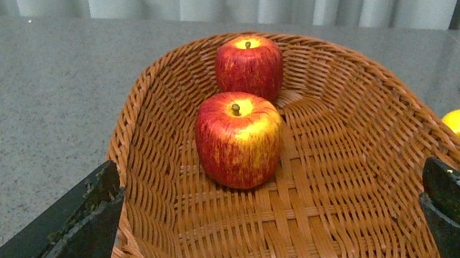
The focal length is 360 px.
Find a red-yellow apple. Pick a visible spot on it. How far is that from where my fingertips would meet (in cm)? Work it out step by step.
Where the fingertips would meet: at (263, 164), depth ≈ 10.2 cm
Red-yellow apple: at (238, 125), depth ≈ 25.8 cm
Forward = object depth − fingertip depth = 25.8 − 10.2 = 15.6 cm
Right of the fingertips ≈ -0.4 cm
Down from the fingertips ≈ 0.5 cm
Straight-line distance = √(forward² + right² + down²) = √(15.6² + (-0.4)² + 0.5²) = 15.6 cm
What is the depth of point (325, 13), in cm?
64.4
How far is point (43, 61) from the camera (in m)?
0.502
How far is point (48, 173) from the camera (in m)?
0.312
